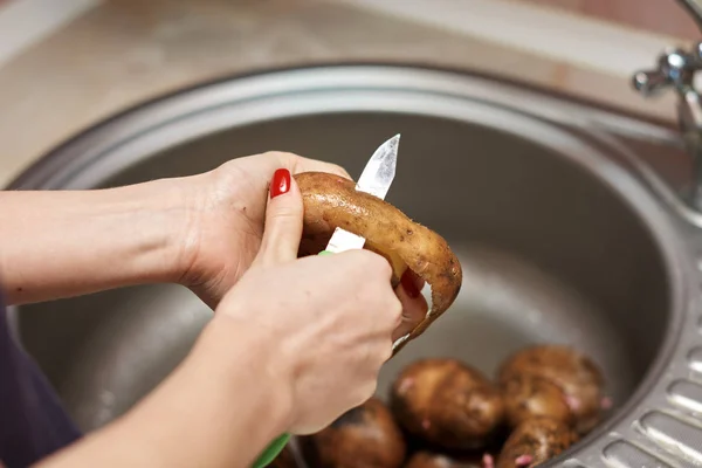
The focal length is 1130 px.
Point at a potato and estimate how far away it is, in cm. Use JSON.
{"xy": [379, 238], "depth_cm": 56.3}
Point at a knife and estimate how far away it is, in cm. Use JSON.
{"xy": [372, 186], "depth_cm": 58.7}
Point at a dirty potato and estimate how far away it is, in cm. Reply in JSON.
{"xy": [447, 404], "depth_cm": 69.7}
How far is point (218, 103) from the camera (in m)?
0.822
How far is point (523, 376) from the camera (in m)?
0.723
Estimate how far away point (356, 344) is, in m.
0.515
